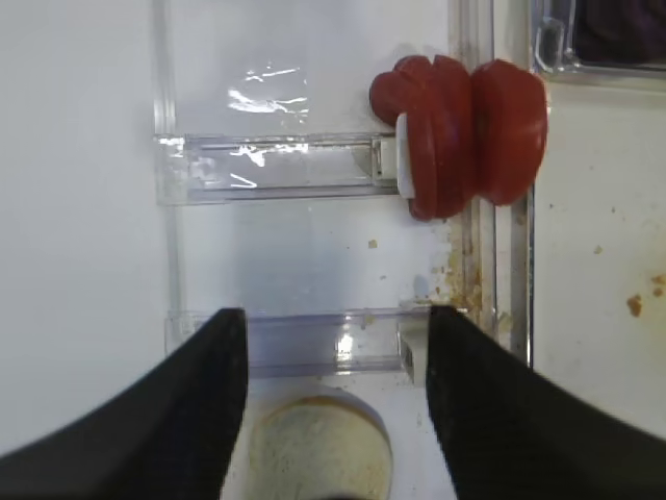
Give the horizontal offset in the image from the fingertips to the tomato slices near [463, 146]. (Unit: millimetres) Right by 60 mm.
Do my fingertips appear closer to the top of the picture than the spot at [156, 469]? Yes.
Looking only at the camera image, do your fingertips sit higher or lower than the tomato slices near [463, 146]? Lower.
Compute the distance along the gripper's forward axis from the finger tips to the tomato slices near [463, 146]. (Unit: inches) 5.1 in.
